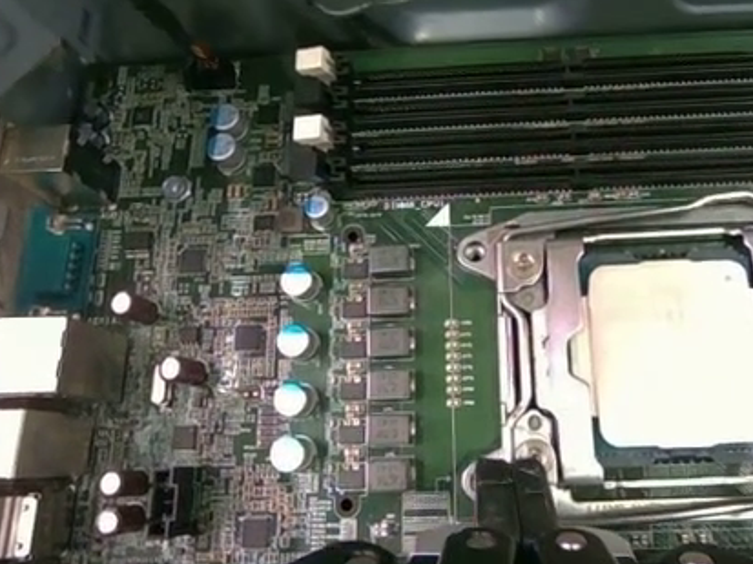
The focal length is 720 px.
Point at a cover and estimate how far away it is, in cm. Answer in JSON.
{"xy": [553, 331], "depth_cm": 17.3}
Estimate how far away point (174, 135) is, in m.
0.204
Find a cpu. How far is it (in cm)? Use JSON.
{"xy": [682, 349], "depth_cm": 16.9}
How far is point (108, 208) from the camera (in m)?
0.197
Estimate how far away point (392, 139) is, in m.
0.196
